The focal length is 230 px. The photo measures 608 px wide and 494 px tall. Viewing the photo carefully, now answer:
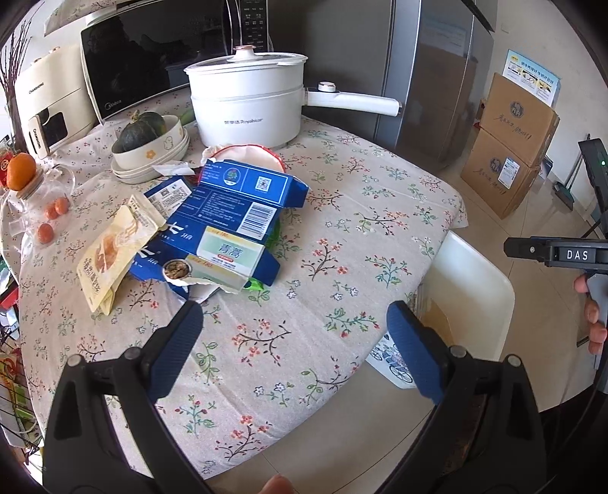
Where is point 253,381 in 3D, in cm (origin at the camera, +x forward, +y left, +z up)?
(18.0, 3.6, -12.8)

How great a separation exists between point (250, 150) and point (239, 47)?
23.2cm

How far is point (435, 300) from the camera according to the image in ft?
1.463

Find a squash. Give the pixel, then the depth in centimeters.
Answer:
[148,137], 33.0 centimeters

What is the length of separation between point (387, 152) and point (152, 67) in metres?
0.553

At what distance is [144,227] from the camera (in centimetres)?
23.2

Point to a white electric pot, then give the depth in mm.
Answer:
(247,99), 323 mm

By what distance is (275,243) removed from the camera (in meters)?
0.282

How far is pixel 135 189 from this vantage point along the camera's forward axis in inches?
13.85

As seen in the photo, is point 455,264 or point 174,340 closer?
point 174,340

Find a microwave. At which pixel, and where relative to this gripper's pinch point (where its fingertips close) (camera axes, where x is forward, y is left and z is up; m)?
(152,65), offset (0.205, 0.313, 0.420)

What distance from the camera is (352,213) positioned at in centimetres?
31.6

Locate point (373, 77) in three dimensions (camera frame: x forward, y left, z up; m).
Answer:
(0.457, -0.199, 0.404)

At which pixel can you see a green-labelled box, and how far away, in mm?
(228, 253), 234 mm

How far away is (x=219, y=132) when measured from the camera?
0.370 m

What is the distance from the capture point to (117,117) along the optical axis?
1.265 ft

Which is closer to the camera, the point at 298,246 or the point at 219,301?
the point at 219,301

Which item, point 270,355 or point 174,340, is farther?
point 270,355

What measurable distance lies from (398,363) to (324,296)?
0.249 m

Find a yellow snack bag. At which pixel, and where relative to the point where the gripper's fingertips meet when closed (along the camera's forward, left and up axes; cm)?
(110,255), offset (8.9, 22.2, 1.5)

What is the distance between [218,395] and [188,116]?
0.493 meters

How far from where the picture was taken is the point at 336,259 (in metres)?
0.267
